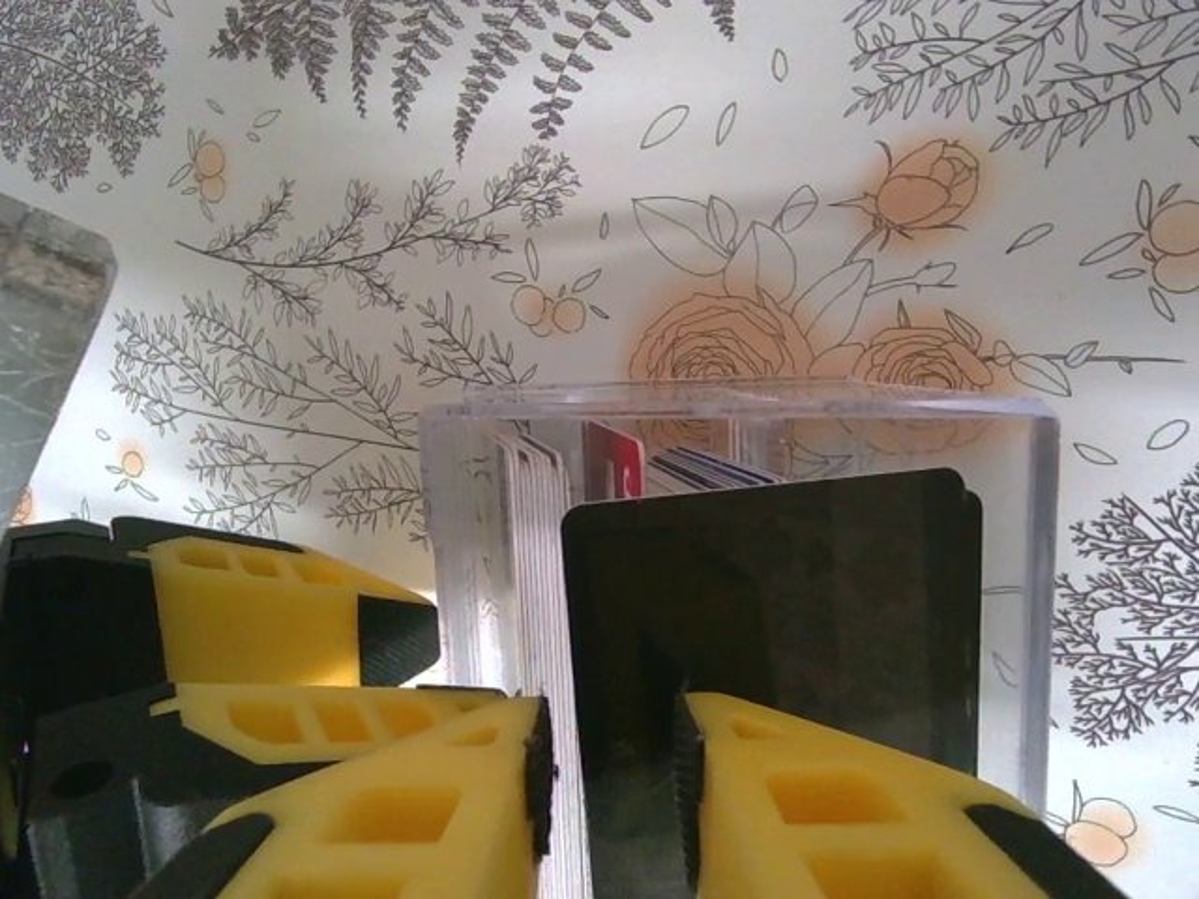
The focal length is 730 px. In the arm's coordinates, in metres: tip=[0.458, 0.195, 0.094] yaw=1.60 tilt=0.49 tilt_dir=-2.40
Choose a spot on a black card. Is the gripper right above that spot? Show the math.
Black card: pixel (821, 600)
Where the gripper would land: (629, 707)
Error right in the picture: about 0.025 m
Error up in the picture: about 0.014 m
Picture right, in the arm's axes = (cos(yaw), sin(yaw)) = (cos(1.60), sin(1.60)) = (-0.029, 1.000)
Picture up, in the arm's axes = (-sin(yaw), cos(yaw)) = (-1.000, -0.029)
Move = error right * picture right + error up * picture up = 0.025 * (-0.029, 1.000) + 0.014 * (-1.000, -0.029) = (-0.015, 0.025) m
Target = tip + move = (0.458, 0.195) + (-0.015, 0.025) = (0.443, 0.220) m
Length of the move = sqrt((-0.015)^2 + 0.025^2) = 0.029 m
Lined up (within 0.02 m)? 0.029 >= 0.02, so no
